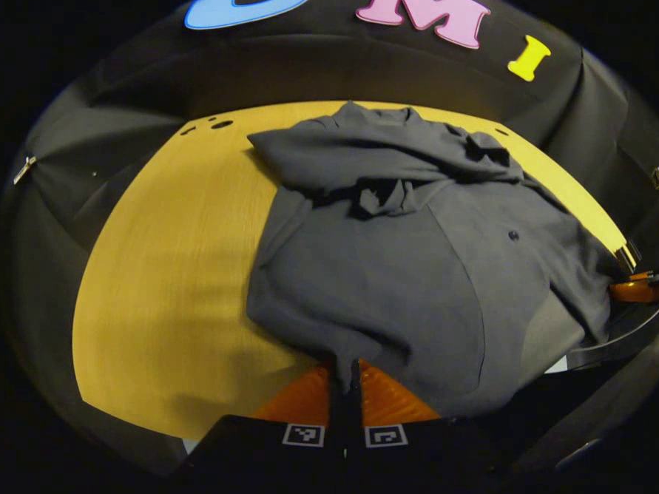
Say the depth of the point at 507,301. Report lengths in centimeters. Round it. 18 centimeters
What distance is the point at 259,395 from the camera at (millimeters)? 137 millimeters
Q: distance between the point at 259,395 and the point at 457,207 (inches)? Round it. 12 inches
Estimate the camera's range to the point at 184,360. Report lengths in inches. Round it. 6 inches
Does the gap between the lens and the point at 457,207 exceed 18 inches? no
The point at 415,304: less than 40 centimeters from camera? yes
